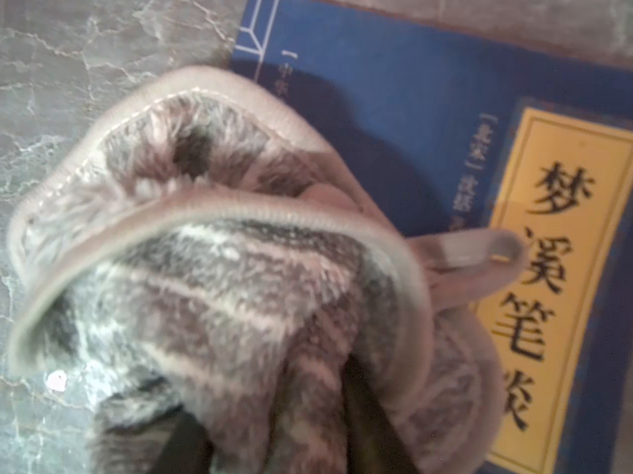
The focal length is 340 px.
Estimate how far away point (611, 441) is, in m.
0.089
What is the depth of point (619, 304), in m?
0.090
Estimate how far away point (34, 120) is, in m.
0.125
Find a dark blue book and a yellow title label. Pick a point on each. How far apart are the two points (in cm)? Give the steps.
Dark blue book: at (478, 132), depth ~ 9.7 cm
Yellow title label: at (574, 163), depth ~ 9.2 cm
Offset in the image plane ~ 2.6 cm
Depth offset = 9.7 - 9.2 = 0.5 cm
Straight-line distance = sqrt(offset in the image plane**2 + depth offset**2) = sqrt(2.6**2 + 0.5**2) = 2.6 cm
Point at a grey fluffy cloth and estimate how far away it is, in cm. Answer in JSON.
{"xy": [212, 263], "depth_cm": 7.7}
